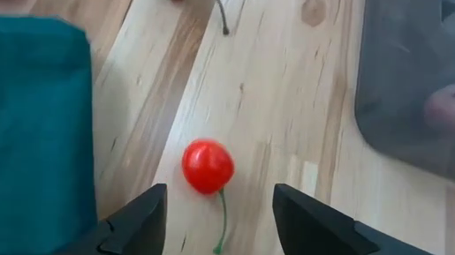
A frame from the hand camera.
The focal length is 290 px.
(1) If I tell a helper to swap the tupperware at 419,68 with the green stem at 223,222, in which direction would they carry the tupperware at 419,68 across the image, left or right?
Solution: Left.
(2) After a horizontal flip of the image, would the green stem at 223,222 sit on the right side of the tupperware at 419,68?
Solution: Yes.
